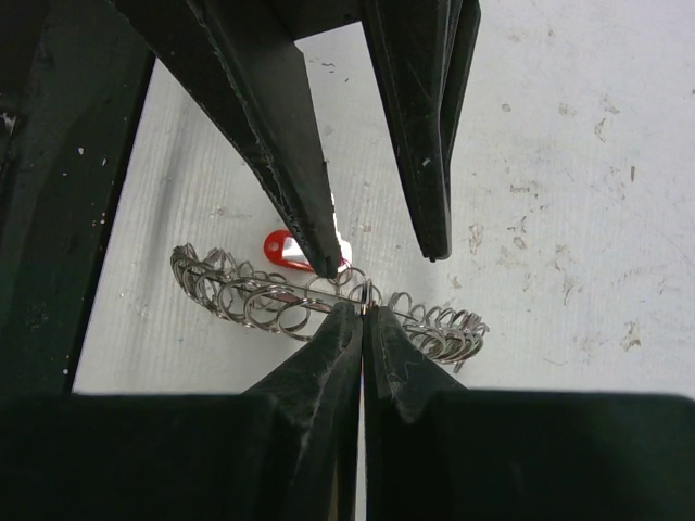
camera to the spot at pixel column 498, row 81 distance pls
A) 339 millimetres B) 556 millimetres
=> A)
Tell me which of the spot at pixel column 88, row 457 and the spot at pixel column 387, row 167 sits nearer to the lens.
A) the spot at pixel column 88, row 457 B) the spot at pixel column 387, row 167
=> A)
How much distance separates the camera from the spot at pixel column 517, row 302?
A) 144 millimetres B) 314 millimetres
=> B)
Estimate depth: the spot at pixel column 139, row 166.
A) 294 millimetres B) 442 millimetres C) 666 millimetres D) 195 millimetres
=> A)
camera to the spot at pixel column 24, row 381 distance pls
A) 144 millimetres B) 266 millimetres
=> B)
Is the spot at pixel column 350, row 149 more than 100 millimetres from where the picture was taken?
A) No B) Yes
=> B)
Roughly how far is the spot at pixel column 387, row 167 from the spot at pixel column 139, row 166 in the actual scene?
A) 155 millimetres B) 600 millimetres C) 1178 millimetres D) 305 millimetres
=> A)
